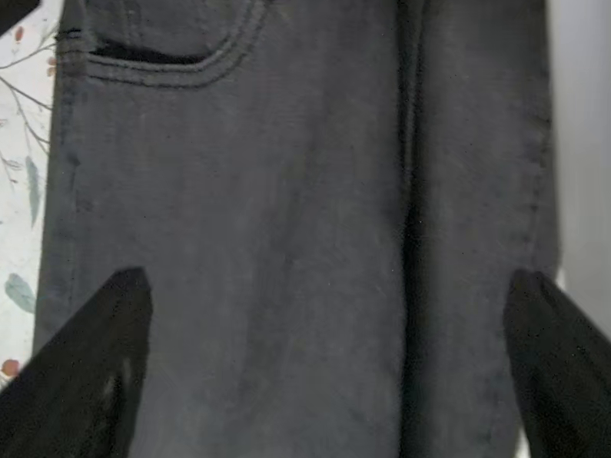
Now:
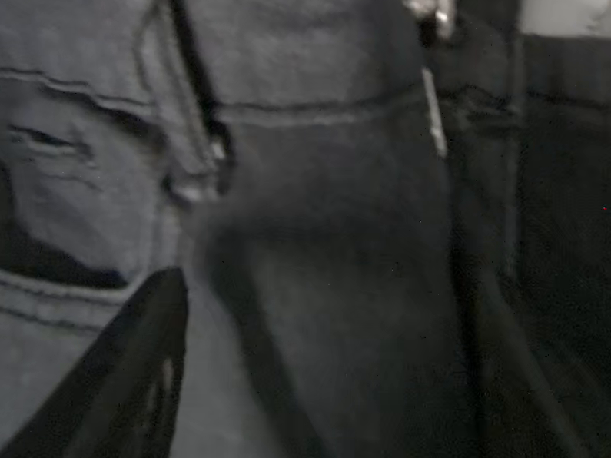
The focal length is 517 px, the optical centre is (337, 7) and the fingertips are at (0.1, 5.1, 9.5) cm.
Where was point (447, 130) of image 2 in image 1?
out of view
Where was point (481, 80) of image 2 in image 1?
out of view
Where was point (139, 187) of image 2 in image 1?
out of view
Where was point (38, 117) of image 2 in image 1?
out of view
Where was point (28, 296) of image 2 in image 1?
[134, 71]
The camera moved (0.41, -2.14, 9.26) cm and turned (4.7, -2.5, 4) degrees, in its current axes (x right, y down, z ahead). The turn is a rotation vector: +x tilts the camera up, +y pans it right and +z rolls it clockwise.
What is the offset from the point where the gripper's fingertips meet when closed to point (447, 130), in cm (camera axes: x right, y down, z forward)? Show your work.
In image 1: out of view, so can't triangulate
Depth by eye ≈ 10.8 cm
Right of the camera ≈ 2.3 cm
Down from the camera ≈ 2.4 cm
From the fingertips = (right, down, depth) - fingertips = (2.3, 2.4, 10.8) - (0.1, 5.1, 9.5) = (2.2, -2.7, 1.3) cm
Between the fingers? no
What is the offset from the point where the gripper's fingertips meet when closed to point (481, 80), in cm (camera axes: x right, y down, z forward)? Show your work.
In image 1: out of view, so can't triangulate
Depth by eye ≈ 11.0 cm
Right of the camera = (x - centre x) * depth / focal length = (481 - 337) * 11.0 / 517 = 3.1 cm
Down from the camera = (y - centre y) * depth / focal length = (80 - 7) * 11.0 / 517 = 1.6 cm
From the fingertips = (right, down, depth) - fingertips = (3.1, 1.6, 11.0) - (0.1, 5.1, 9.5) = (3.0, -3.5, 1.5) cm
Between the fingers? no
